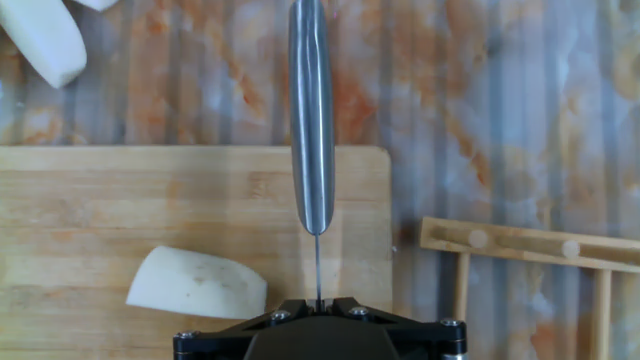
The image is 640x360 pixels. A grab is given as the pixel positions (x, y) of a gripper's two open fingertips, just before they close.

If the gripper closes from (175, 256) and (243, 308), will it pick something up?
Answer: No

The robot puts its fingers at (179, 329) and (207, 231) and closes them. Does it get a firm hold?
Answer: Yes

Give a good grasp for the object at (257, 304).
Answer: [[200, 325], [217, 239]]

